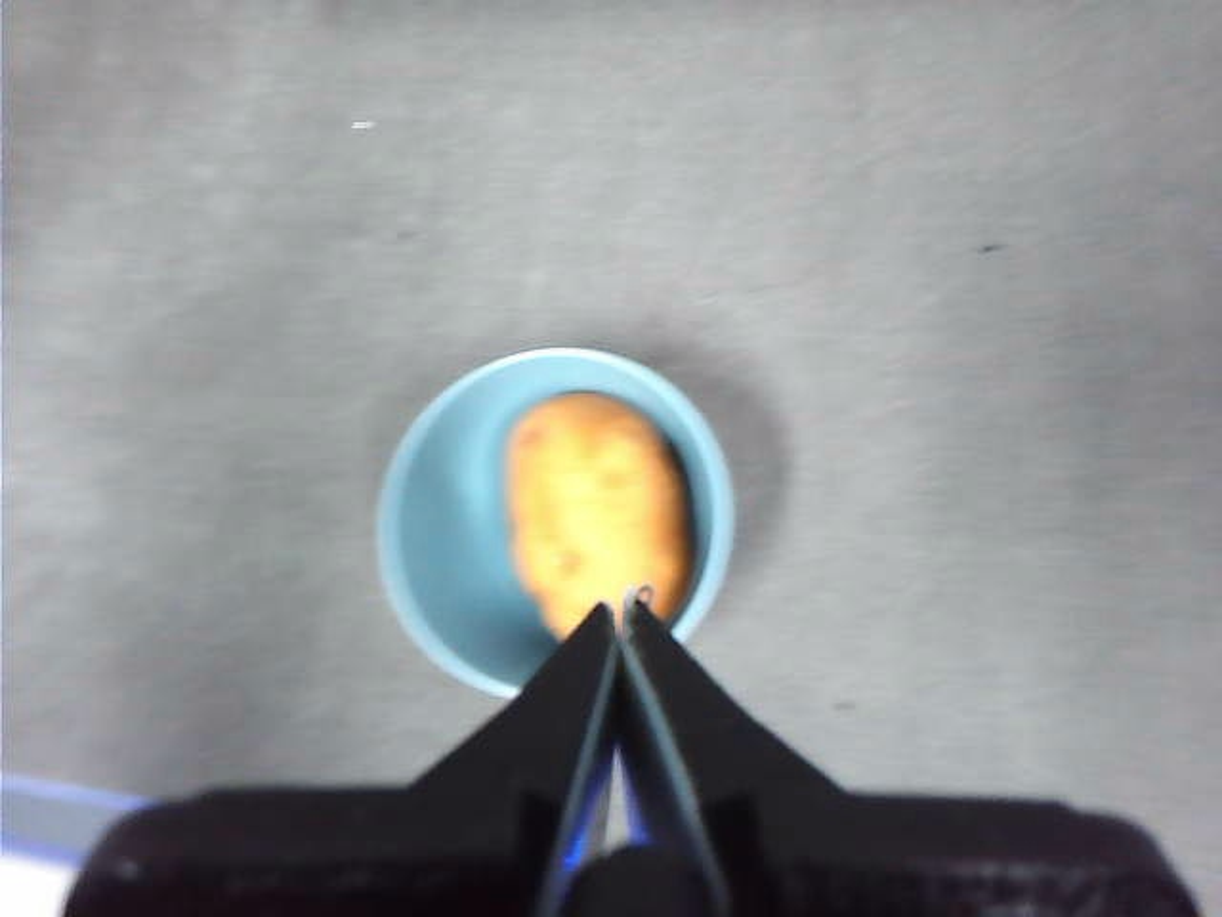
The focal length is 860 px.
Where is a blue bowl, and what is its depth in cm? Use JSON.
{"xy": [436, 526], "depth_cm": 32.3}
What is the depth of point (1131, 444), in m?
0.320
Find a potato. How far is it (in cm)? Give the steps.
Pixel: (596, 505)
Edge pixels: (571, 393), (616, 602)
Span in pixels = sqrt((616 - 571)^2 + (602 - 393)^2) = 214 px
Actual span: about 7.5 cm
Depth = focal length * actual span / span in pixels = 860 * 7.5 / 214 = 30.1 cm
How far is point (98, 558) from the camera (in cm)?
37.8
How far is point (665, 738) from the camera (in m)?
0.090
